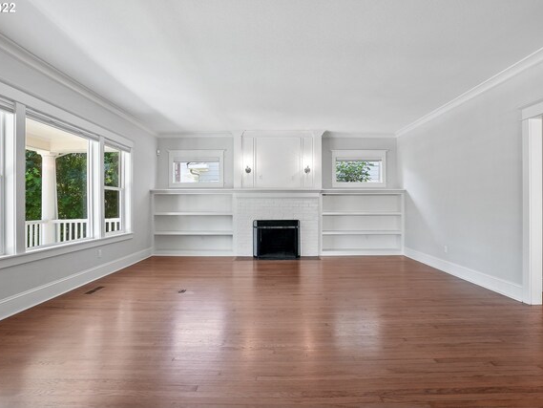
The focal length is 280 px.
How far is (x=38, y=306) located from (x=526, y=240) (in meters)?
5.39

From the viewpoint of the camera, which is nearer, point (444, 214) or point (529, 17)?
point (529, 17)

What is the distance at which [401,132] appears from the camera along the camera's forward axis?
610 cm

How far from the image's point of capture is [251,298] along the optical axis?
3.37 metres

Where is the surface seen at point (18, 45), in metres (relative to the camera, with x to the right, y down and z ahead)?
(-2.47, -1.55, 2.82)

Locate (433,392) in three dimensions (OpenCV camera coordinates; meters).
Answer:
(0.95, 1.10, 1.64)

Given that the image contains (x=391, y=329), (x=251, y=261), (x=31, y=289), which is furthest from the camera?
(x=251, y=261)

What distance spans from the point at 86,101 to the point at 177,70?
165 cm

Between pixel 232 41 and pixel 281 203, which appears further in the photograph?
pixel 281 203

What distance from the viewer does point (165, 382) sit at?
5.81 ft

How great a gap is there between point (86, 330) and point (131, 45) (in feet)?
8.84

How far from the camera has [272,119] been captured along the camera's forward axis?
209 inches

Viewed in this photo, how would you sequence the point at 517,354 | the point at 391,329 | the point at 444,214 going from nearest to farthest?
the point at 517,354
the point at 391,329
the point at 444,214

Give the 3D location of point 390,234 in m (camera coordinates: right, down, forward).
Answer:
(2.68, 0.68, 6.27)

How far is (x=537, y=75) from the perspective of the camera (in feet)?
9.67

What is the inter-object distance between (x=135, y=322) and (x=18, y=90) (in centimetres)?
263

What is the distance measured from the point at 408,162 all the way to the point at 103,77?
5525mm

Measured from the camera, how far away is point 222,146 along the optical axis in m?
6.42

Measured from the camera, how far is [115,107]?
4646 mm

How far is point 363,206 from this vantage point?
642 cm

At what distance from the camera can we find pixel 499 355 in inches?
79.1

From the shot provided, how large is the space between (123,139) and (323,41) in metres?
3.84

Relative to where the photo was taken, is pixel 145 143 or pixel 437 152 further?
pixel 145 143
